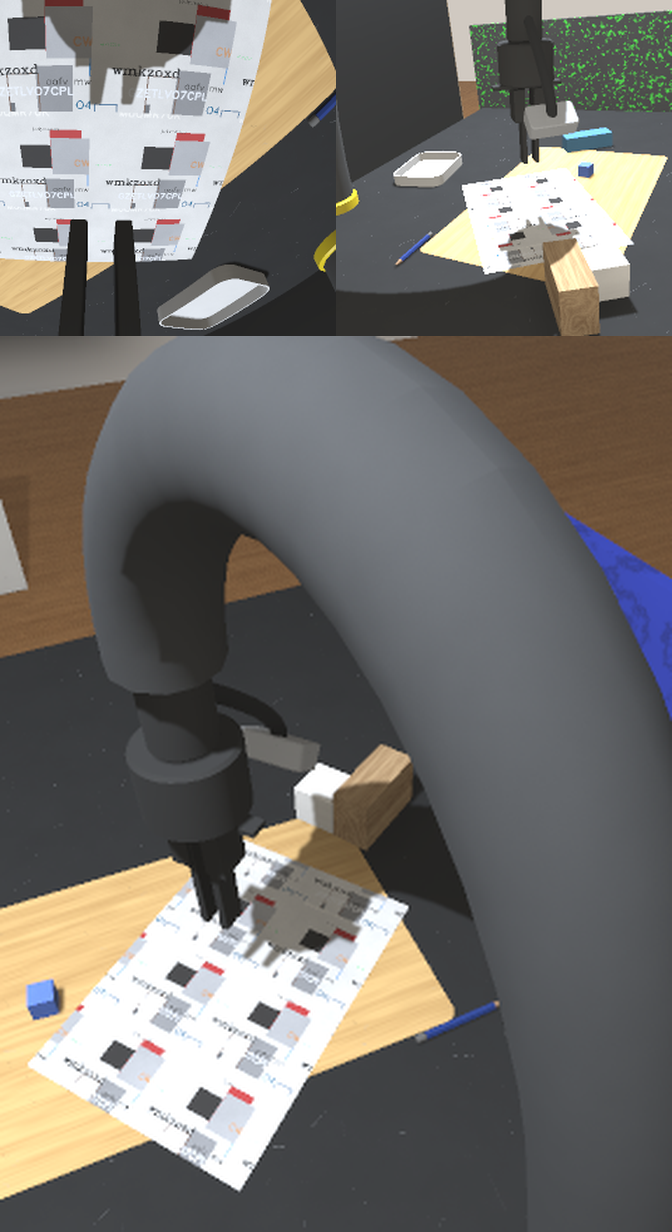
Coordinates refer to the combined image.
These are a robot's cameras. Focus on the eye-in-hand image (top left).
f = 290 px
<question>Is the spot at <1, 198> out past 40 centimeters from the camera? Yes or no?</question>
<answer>No</answer>
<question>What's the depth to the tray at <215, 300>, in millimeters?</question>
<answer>388 millimeters</answer>
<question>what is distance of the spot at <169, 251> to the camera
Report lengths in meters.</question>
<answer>0.292 meters</answer>
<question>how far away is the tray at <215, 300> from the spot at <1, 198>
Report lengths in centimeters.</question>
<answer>31.7 centimeters</answer>
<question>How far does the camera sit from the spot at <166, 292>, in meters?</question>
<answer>0.350 meters</answer>
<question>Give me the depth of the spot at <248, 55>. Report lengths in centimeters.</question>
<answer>18.2 centimeters</answer>
